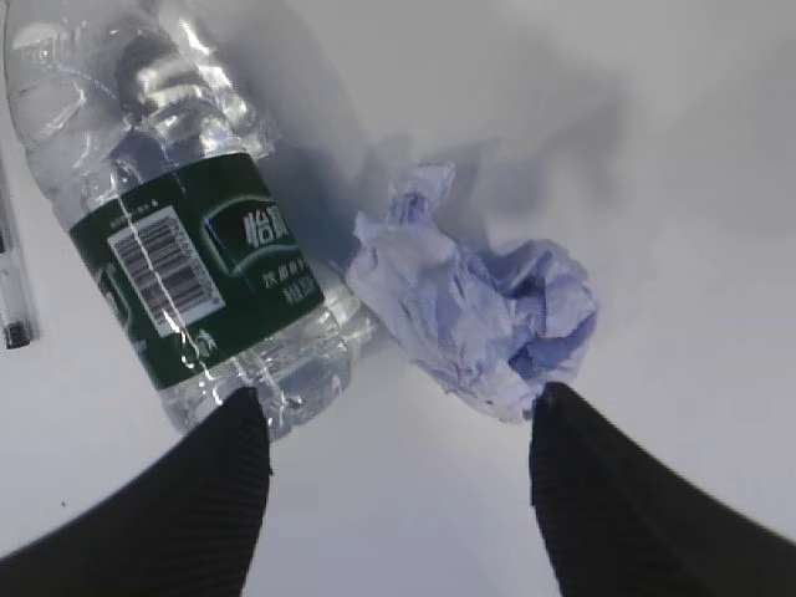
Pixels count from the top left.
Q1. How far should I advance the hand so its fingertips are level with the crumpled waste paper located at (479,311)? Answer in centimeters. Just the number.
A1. 4.3

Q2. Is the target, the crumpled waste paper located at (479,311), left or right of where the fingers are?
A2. right

